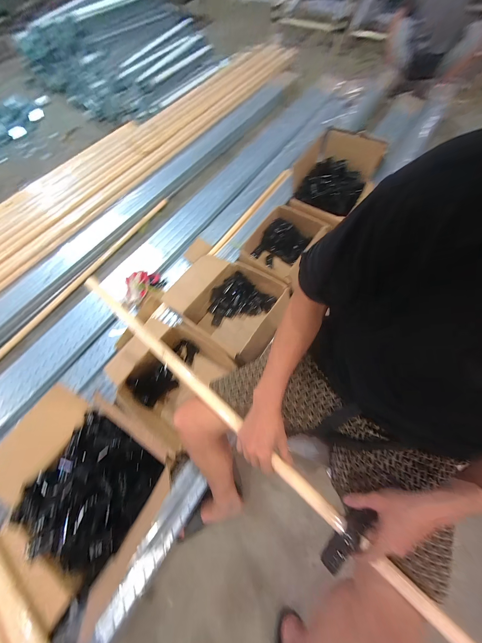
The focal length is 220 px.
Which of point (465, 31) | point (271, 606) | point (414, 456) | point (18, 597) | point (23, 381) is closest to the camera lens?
point (414, 456)

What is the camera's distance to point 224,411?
17.97 inches

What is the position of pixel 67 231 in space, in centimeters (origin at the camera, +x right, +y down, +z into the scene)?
(-93.1, -48.1, 117.1)

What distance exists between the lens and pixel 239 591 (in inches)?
27.16

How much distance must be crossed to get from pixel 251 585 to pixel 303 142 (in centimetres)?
219.0

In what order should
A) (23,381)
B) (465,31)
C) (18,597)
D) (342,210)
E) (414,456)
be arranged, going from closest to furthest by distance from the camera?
1. (414,456)
2. (18,597)
3. (23,381)
4. (342,210)
5. (465,31)

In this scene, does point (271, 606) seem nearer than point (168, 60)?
Yes

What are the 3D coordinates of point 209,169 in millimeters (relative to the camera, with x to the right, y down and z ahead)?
(-215, -1040, 1496)

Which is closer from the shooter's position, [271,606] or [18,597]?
[18,597]

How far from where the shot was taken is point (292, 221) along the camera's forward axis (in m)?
1.016

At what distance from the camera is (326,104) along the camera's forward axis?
1608 millimetres

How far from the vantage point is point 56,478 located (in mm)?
616

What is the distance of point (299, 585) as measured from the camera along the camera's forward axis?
67.3 cm

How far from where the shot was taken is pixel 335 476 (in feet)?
1.579

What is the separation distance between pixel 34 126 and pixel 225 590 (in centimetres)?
281.6

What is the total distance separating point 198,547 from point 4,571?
0.489 m

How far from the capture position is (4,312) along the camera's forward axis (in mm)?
986

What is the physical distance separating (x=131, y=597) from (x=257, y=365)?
697 millimetres

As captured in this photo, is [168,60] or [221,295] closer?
[221,295]

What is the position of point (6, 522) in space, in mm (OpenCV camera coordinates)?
(-601, 517, 560)

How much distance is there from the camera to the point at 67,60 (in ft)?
4.930

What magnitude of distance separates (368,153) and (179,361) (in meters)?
1.342

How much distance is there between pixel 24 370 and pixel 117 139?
141.6cm
